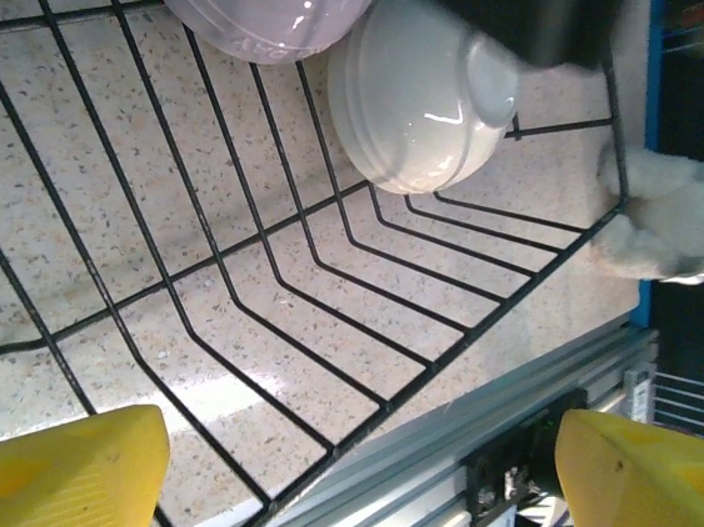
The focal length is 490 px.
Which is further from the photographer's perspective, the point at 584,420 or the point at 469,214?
the point at 469,214

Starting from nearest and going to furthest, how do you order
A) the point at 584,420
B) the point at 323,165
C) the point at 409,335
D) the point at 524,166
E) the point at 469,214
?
the point at 584,420 < the point at 323,165 < the point at 409,335 < the point at 469,214 < the point at 524,166

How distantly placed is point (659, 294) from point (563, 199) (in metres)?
0.297

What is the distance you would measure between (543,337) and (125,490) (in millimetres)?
450

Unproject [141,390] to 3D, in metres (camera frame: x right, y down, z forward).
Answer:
(-0.100, 0.061, 0.233)

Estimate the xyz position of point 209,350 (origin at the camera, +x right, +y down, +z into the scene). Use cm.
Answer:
(-6.9, 4.2, 23.5)

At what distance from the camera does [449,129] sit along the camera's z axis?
0.769 ft

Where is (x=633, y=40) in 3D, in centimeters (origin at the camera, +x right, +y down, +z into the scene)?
(31.7, -25.1, 53.7)

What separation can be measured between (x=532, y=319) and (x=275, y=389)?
0.897 feet

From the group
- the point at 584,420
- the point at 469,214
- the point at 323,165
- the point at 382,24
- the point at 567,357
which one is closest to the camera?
the point at 584,420

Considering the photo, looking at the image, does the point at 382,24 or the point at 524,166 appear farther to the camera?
the point at 524,166

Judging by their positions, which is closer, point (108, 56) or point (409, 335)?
point (108, 56)

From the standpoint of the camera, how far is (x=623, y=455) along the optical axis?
72 millimetres

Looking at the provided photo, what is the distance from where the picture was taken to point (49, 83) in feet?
0.644

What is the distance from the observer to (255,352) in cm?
27.1

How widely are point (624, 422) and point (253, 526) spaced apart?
0.348 feet

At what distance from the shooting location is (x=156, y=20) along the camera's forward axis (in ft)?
0.721

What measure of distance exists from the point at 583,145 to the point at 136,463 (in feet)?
1.660

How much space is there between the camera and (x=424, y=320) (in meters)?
0.357

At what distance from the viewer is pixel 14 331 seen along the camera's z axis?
0.198 m

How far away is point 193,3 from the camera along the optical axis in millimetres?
184

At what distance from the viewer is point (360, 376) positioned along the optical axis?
1.057 ft

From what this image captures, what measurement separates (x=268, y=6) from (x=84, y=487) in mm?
172
